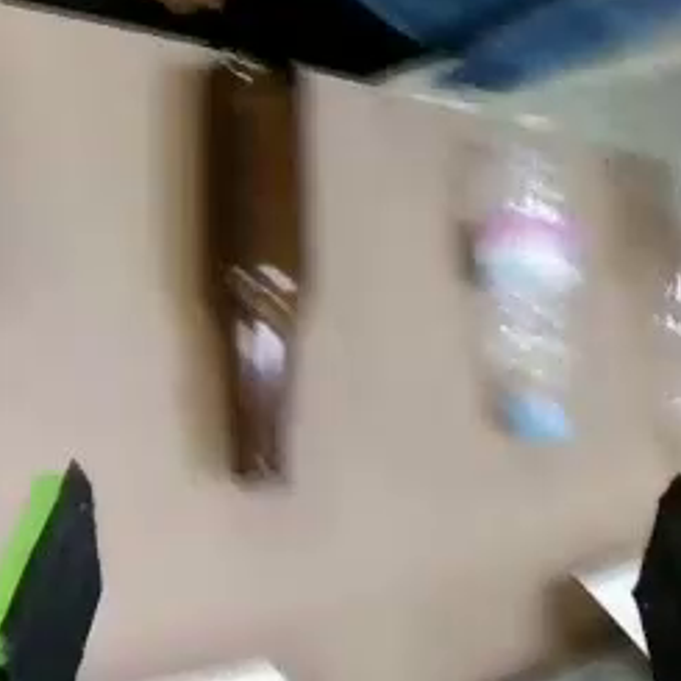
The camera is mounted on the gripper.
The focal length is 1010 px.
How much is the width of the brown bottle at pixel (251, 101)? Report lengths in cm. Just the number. 4.4
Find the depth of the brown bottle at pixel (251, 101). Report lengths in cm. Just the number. 45.2
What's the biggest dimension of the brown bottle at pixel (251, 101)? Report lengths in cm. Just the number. 18.8
